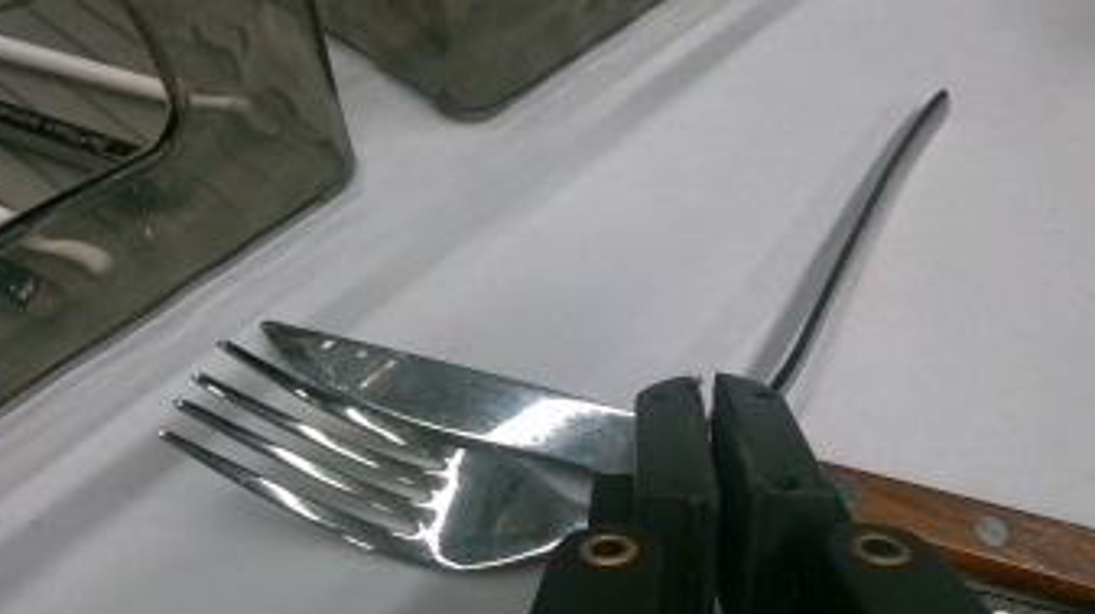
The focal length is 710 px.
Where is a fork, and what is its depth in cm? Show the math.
Pixel: (456, 511)
Edges: (344, 540), (392, 423)
Size in pixels = sqrt((392 - 344)^2 + (540 - 423)^2) = 126 px
True size: about 2.3 cm
Distance = focal length * true size / size in pixels = 710 * 2.3 / 126 = 13.0 cm
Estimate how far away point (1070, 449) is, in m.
0.153
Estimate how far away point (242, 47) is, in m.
0.124
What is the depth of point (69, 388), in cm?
13.1
